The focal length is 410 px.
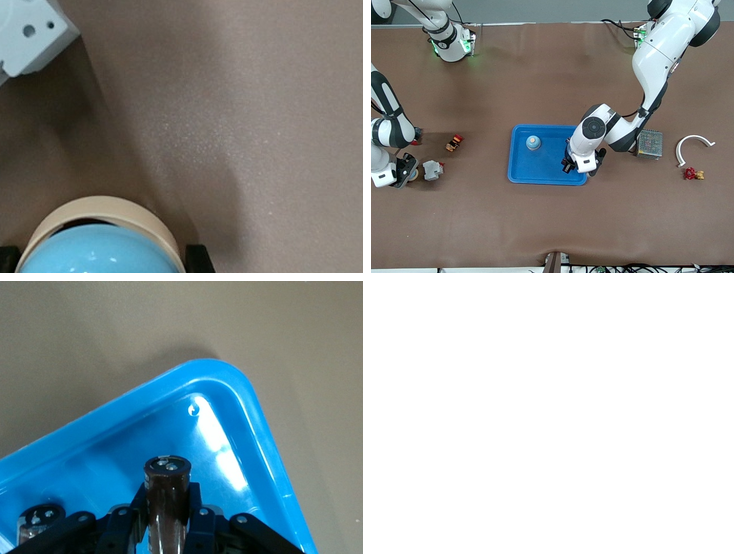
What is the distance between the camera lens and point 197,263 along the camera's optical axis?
14.2 centimetres

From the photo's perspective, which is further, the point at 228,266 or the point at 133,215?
the point at 228,266

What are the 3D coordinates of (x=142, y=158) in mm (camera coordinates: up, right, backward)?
(-8, -14, -146)

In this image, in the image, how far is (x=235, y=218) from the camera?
0.156 m

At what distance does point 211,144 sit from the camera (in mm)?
149

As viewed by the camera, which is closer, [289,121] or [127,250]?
[127,250]

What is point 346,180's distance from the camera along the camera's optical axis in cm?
15.9

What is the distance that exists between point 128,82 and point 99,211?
0.147 feet

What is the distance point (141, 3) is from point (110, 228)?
75 millimetres

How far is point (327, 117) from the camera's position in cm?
15.3

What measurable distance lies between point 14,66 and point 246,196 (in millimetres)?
95

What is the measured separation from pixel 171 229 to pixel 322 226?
0.057m

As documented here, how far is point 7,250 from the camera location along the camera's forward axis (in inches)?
5.68

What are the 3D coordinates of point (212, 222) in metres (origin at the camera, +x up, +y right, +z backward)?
(-0.031, 0.011, -0.155)

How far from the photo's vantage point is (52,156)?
0.141 m

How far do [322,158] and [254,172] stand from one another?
2.5cm

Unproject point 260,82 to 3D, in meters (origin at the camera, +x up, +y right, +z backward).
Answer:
(0.019, 0.027, -0.147)

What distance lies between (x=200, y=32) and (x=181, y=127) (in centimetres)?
3.4

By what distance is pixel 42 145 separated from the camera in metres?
0.140

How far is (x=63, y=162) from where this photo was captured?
142 millimetres
